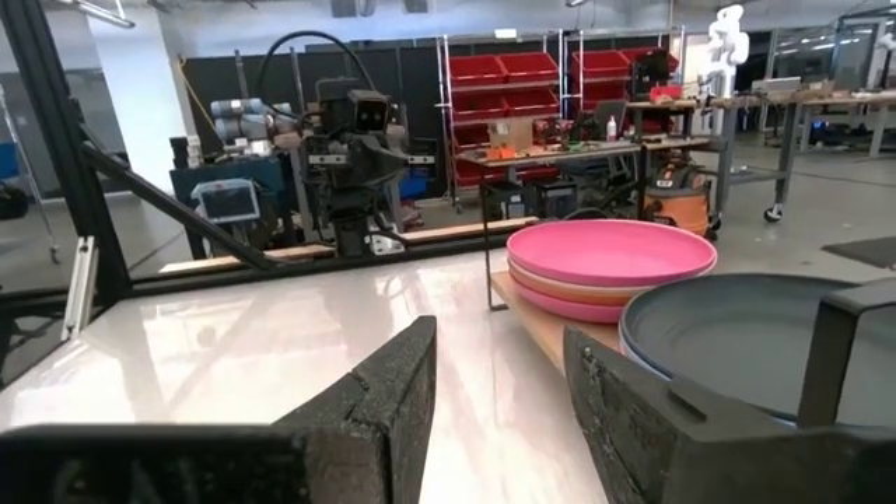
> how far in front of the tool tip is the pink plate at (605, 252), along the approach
36.3 centimetres.
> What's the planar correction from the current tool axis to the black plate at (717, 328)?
18.8 centimetres to the right, then 11.3 centimetres down.
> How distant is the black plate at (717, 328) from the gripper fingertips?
29.5 centimetres.
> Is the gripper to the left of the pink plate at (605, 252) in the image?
Yep.
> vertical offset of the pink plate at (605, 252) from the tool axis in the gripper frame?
11.4 centimetres down.
